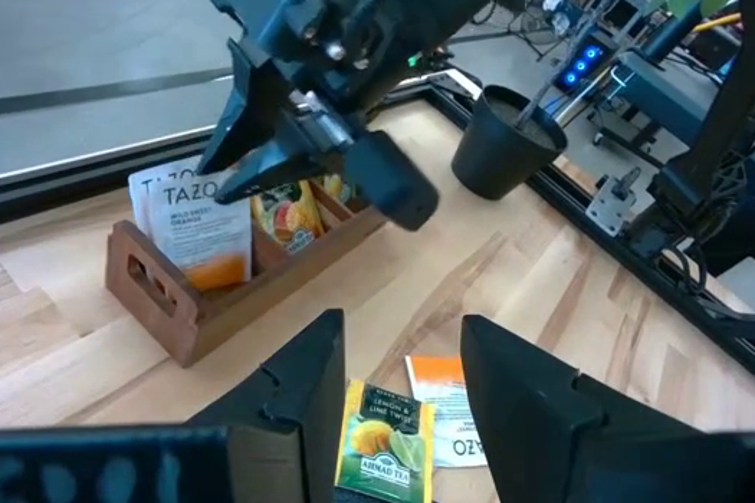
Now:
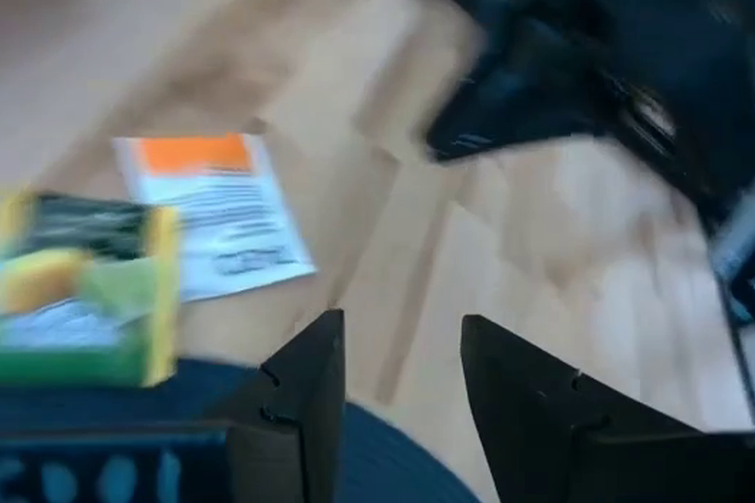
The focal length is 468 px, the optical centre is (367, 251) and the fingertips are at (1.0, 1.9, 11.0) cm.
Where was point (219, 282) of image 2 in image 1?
[454, 458]
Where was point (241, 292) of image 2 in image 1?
[465, 467]
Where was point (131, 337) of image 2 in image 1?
[413, 482]
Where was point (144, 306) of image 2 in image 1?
[418, 465]
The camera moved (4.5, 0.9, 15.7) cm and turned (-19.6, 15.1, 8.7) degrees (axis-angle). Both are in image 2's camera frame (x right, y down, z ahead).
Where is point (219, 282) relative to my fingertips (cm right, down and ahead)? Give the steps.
Match in image 1: (454, 458)
Lens distortion: small
Without the rotation = (454, 458) rotated by (19.6, -15.1, -8.7) degrees = (343, 279)
Disparity in x = 343 - 219 = 124 px
Pixels from centre = 343 - 367 = -24 px
Depth = (focal length * move right - pixels from centre * move ahead) / disparity = (468 * 4.5 - (-24) * 15.7) / 124 = (2106 - (-376.8)) / 124 = 2482.8 / 124 = 20.0 cm
Right of the camera = (x - centre x) * depth / focal length = (219 - 367) * 20.0 / 468 = -6.3 cm
Down from the camera = (y - centre y) * depth / focal length = (282 - 251) * 20.0 / 468 = 1.3 cm
From the fingertips = (right, down, depth) - fingertips = (-6.3, 1.3, 20.0) - (1.0, 1.9, 11.0) = (-7.3, -0.6, 9.0) cm
Between the fingers? no
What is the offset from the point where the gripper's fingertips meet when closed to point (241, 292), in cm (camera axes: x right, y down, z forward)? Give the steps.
Match in image 1: (465, 467)
Lens distortion: small
Without the rotation = (465, 467) rotated by (19.6, -15.1, -8.7) degrees = (353, 284)
Disparity in x = 353 - 241 = 112 px
Pixels from centre = 353 - 367 = -14 px
Depth = (focal length * move right - pixels from centre * move ahead) / disparity = (468 * 4.5 - (-14) * 15.7) / 112 = (2106 - (-219.8)) / 112 = 2325.8 / 112 = 20.8 cm
Right of the camera = (x - centre x) * depth / focal length = (241 - 367) * 20.8 / 468 = -5.6 cm
Down from the camera = (y - centre y) * depth / focal length = (292 - 251) * 20.8 / 468 = 1.8 cm
From the fingertips = (right, down, depth) - fingertips = (-5.6, 1.8, 20.8) - (1.0, 1.9, 11.0) = (-6.6, -0.1, 9.8) cm
Between the fingers? no
